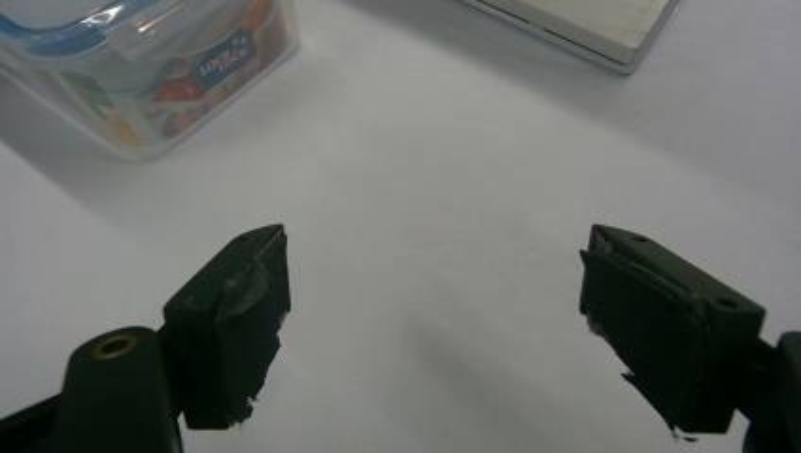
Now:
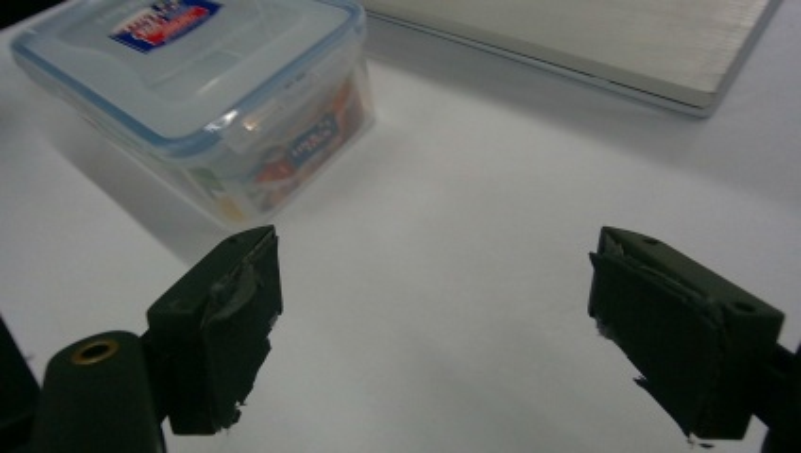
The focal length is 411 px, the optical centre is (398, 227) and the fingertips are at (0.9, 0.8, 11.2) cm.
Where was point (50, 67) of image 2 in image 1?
out of view
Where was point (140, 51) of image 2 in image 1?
out of view
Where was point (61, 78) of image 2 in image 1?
out of view
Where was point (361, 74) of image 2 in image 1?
out of view
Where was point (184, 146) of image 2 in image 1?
[51, 40]
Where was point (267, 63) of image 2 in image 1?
out of view
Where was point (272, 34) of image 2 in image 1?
out of view
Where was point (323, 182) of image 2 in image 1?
[239, 110]
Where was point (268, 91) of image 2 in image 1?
out of view
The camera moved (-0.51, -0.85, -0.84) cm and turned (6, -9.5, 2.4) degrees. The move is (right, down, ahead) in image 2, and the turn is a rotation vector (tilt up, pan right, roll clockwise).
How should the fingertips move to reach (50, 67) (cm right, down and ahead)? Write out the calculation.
Match in image 1: out of view, so can't triangulate
Depth ~ 21.2 cm
Right of the camera ~ -18.2 cm
Down from the camera ~ -8.4 cm
Offset = (right, down, depth) - fingertips = (-18.2, -8.4, 21.2) - (0.9, 0.8, 11.2) = (-19.1, -9.2, 10.0) cm
Between the fingers? no
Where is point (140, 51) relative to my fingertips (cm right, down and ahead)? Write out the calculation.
Match in image 1: out of view, so can't triangulate
Depth ~ 20.4 cm
Right of the camera = (x - centre x) * depth / focal length = (140 - 398) * 20.4 / 411 = -12.8 cm
Down from the camera = (y - centre y) * depth / focal length = (51 - 227) * 20.4 / 411 = -8.7 cm
Offset = (right, down, depth) - fingertips = (-12.8, -8.7, 20.4) - (0.9, 0.8, 11.2) = (-13.7, -9.5, 9.2) cm
Between the fingers? no
